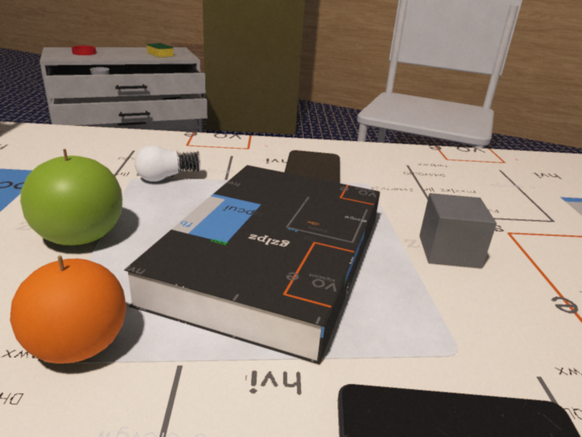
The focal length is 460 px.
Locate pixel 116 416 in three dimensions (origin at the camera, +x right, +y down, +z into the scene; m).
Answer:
(-0.102, 0.116, 0.271)

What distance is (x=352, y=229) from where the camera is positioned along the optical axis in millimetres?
410

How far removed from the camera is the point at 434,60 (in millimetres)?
1773

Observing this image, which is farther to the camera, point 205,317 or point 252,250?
point 252,250

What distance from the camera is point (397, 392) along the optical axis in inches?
11.40

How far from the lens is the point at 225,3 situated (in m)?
2.41

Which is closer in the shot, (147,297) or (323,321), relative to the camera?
(323,321)

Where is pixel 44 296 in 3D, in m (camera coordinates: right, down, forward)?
(-0.144, 0.045, 0.272)

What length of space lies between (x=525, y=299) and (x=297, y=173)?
0.29m

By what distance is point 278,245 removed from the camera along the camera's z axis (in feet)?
1.25

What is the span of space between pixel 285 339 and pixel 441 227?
0.608 ft

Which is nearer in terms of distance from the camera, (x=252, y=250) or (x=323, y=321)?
(x=323, y=321)

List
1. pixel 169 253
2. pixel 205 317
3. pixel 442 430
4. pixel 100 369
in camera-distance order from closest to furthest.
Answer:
pixel 442 430, pixel 100 369, pixel 205 317, pixel 169 253

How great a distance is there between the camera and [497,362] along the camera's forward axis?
1.081ft

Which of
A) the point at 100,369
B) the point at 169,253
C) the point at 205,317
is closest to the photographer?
the point at 100,369

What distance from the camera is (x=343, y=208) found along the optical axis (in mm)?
444

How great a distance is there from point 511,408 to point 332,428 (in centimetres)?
11.2

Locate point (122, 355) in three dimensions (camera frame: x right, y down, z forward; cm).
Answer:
(-11.3, 9.2, 31.2)

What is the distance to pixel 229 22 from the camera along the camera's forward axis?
2.46 metres

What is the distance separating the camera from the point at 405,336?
0.35 m

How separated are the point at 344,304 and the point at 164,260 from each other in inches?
5.73

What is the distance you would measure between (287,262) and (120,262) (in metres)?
0.15

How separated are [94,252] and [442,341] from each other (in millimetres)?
303
